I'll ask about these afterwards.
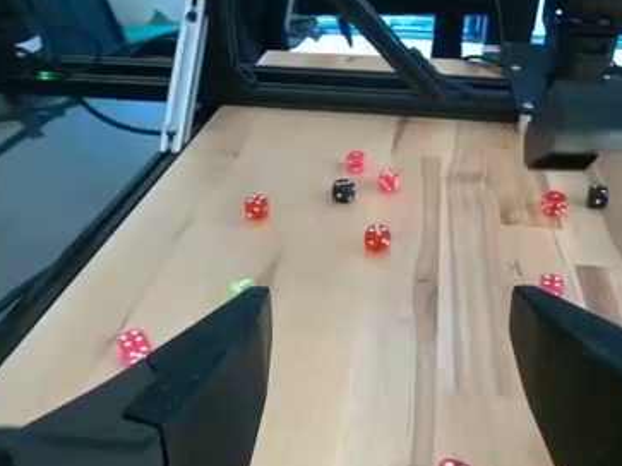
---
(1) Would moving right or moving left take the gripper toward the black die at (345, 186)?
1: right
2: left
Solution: 2
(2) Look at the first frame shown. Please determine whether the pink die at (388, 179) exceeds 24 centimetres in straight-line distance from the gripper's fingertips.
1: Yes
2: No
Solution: 1
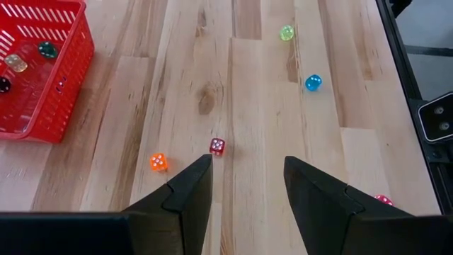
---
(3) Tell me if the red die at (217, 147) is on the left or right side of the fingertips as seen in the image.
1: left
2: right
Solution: 1
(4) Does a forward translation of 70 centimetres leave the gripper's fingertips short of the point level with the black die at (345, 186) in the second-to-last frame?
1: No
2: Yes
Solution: 1
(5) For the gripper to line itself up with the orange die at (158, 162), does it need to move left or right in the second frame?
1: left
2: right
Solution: 1
